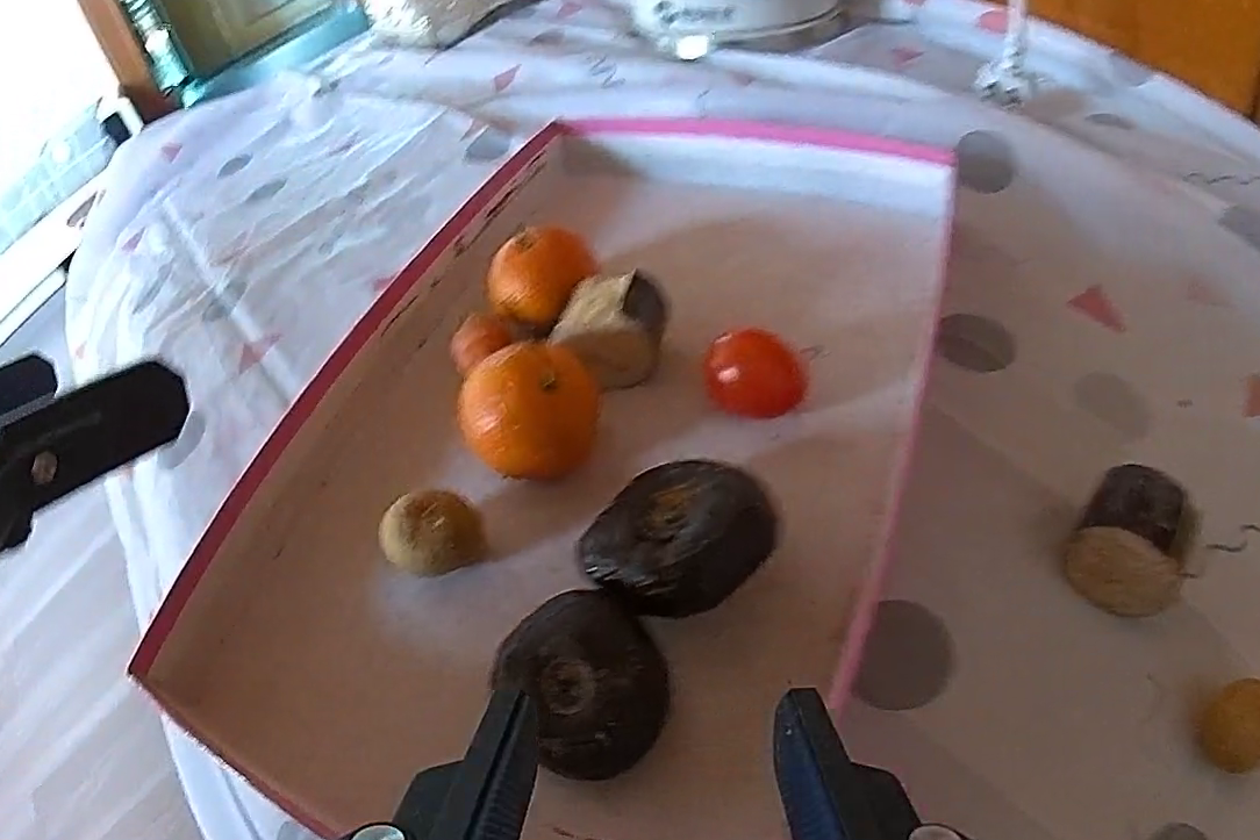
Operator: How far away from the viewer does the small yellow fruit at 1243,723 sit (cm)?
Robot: 13.3 cm.
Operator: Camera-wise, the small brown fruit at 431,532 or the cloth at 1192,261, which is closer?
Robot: The small brown fruit.
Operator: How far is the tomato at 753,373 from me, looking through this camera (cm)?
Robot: 20.3 cm.
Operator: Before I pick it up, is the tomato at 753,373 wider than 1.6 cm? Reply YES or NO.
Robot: YES.
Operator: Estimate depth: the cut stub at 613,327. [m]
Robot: 0.213 m.
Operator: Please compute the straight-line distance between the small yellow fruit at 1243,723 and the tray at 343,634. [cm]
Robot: 25.8 cm.
